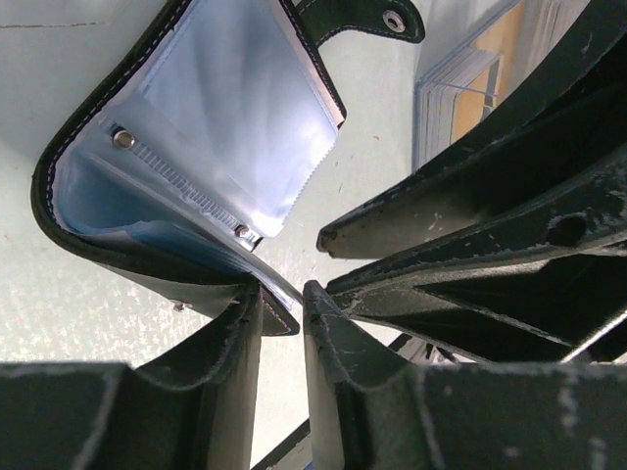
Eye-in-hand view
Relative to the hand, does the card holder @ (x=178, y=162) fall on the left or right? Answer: Left.
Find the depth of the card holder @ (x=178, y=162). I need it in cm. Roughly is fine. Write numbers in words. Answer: Fifteen centimetres.
